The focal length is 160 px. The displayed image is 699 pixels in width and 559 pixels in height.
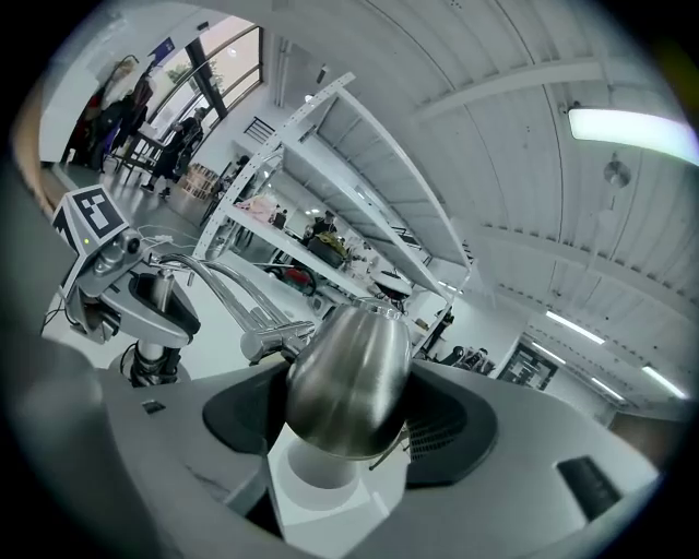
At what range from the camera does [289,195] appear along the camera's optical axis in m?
5.225

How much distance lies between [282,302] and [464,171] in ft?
7.571

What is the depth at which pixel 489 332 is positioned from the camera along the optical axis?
11.170ft

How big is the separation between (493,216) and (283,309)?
2691 mm

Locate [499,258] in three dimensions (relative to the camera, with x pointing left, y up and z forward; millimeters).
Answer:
(-2685, 367, 2342)

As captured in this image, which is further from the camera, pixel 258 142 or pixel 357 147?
pixel 258 142

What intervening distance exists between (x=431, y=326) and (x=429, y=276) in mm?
604

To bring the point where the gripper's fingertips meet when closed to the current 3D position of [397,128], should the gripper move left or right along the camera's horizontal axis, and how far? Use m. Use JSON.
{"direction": "right", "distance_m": 0.487}

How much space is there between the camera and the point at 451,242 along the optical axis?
4.346 feet

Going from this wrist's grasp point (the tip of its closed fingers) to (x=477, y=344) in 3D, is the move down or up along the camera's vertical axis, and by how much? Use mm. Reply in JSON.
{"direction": "down", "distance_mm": 1678}

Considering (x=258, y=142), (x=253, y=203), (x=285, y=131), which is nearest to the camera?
(x=285, y=131)

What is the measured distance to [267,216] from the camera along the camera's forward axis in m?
0.812

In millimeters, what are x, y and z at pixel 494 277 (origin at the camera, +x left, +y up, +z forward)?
(-3140, 17, 2910)

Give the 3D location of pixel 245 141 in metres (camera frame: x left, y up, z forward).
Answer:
(3.791, 4.976, 4.312)

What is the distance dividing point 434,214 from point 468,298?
4.314 meters

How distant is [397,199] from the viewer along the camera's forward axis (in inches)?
51.85

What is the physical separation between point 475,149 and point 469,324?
4.272 meters

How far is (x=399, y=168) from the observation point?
3.084 ft

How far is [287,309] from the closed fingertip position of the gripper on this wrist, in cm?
74.9

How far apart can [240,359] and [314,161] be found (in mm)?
823

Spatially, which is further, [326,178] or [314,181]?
[314,181]

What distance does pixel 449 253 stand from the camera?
1540 mm

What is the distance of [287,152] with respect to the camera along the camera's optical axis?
0.729 metres

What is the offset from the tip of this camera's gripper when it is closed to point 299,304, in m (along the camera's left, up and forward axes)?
(0.351, -0.129, 1.032)

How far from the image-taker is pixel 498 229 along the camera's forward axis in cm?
182.7

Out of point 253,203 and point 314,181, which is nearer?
point 253,203

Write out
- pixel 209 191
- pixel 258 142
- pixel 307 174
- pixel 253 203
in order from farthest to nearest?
pixel 258 142
pixel 209 191
pixel 307 174
pixel 253 203
